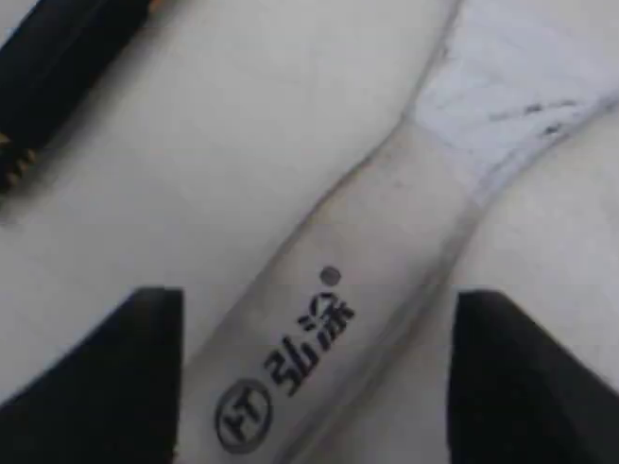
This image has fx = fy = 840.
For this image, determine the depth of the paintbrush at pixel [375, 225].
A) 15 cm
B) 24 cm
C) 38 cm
A

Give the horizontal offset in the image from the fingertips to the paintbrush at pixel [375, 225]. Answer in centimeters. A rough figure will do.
1 cm to the right.

